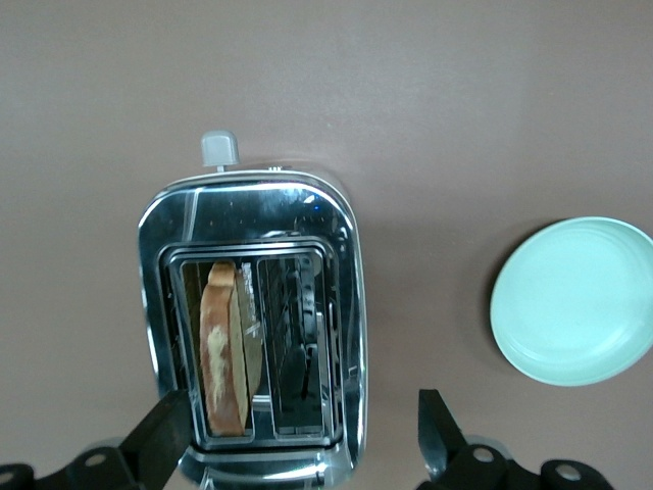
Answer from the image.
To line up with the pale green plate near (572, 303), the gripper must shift right.
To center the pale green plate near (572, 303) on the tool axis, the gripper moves 11.4 in to the right and 1.0 in down.
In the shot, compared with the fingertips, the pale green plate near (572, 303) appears higher.
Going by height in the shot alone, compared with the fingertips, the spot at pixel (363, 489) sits lower.
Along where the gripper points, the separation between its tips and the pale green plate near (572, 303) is 11.3 in.
